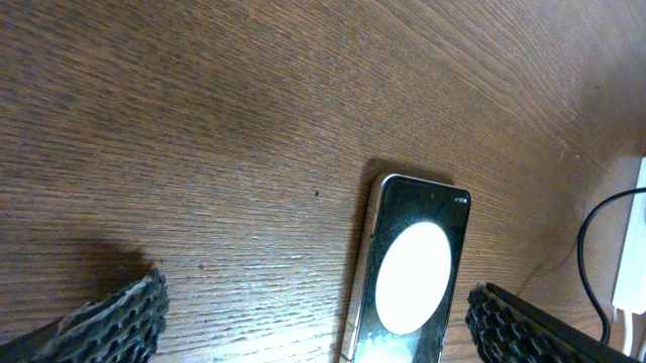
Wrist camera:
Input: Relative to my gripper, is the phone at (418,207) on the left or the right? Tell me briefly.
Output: The side of the gripper that the phone at (418,207) is on is the right.
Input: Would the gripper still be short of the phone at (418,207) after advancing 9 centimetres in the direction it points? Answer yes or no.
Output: No
